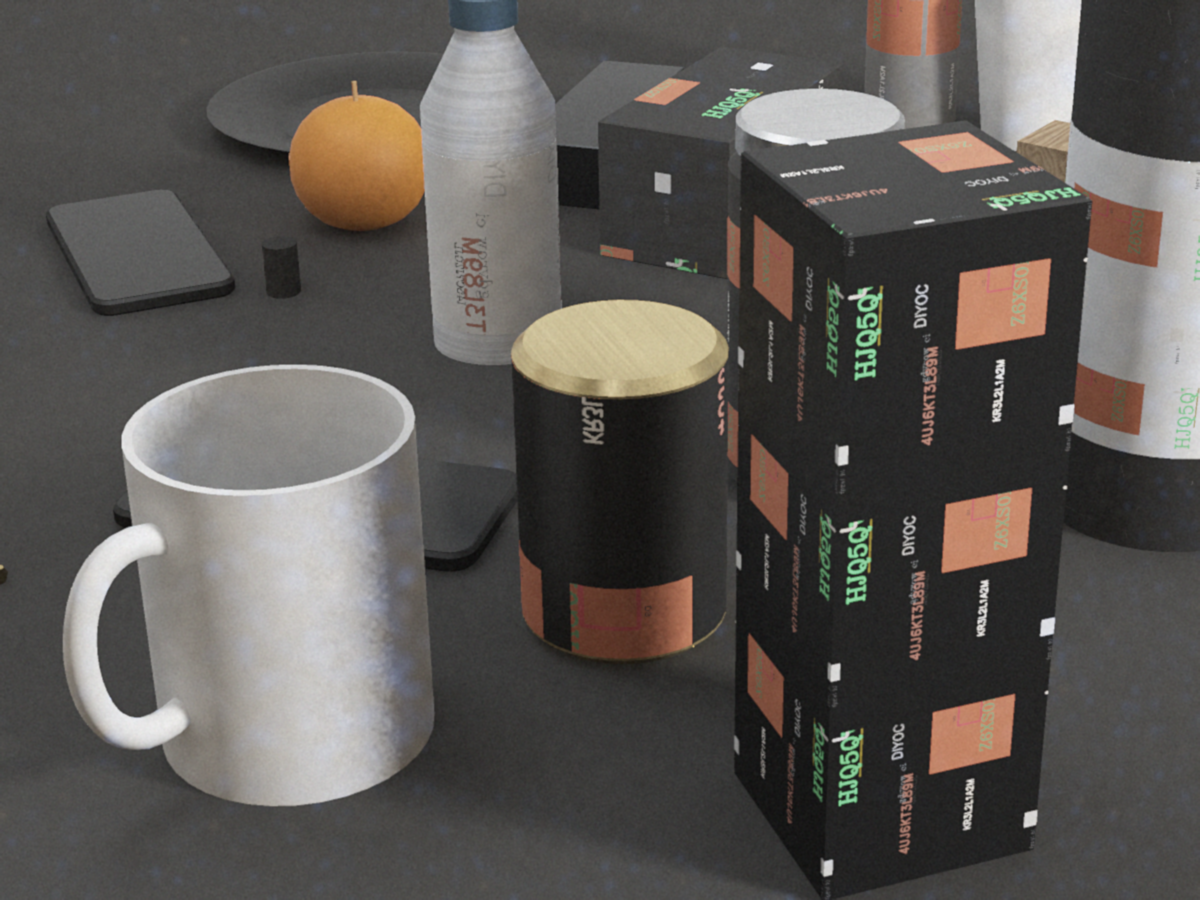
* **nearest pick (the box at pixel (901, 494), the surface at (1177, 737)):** The box at pixel (901, 494)
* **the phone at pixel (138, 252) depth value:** 43 inches
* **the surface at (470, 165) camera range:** 37 inches
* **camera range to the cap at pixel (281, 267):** 41 inches
